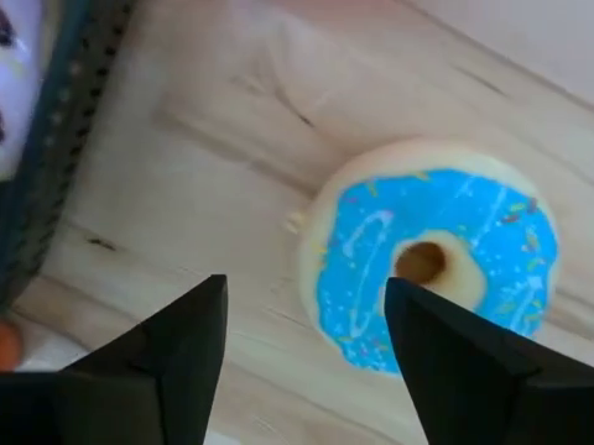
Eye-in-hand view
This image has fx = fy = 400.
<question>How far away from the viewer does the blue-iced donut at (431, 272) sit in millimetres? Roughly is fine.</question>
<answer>The range from the camera to the blue-iced donut at (431, 272) is 132 millimeters.</answer>
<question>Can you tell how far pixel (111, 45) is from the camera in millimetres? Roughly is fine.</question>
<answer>In this image, the depth of pixel (111, 45) is roughly 119 millimeters.</answer>
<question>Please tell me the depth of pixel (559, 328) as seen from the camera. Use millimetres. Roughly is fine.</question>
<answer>Pixel (559, 328) sits 158 millimeters from the camera.</answer>
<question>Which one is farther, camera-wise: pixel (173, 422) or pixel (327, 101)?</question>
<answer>Comparing pixel (173, 422) with pixel (327, 101), the object at greater depth is pixel (327, 101).</answer>
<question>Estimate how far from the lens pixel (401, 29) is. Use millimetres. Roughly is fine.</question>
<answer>Pixel (401, 29) appears at a camera distance of 132 millimeters.</answer>
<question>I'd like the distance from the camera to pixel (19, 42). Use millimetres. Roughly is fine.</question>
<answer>Pixel (19, 42) has a depth from the camera of 105 millimeters.</answer>
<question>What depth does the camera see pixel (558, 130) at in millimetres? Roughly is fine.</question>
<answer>The range from the camera to pixel (558, 130) is 139 millimeters.</answer>
